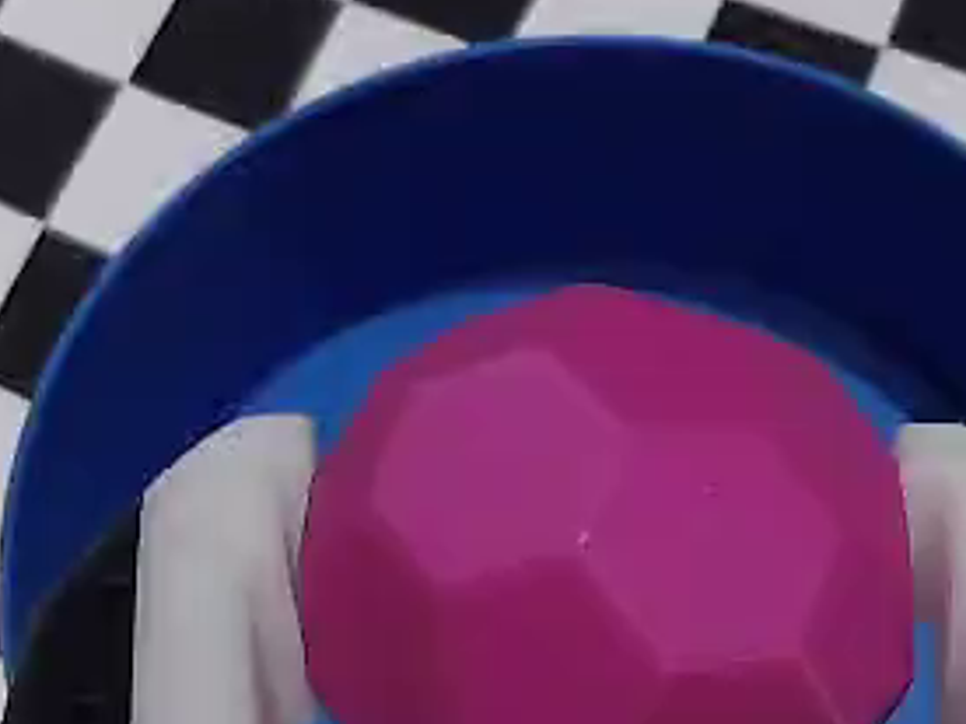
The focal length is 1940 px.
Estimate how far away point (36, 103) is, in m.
0.212
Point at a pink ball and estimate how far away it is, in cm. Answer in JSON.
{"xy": [603, 568], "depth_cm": 9.9}
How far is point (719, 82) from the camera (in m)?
0.177
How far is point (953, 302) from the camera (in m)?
0.187
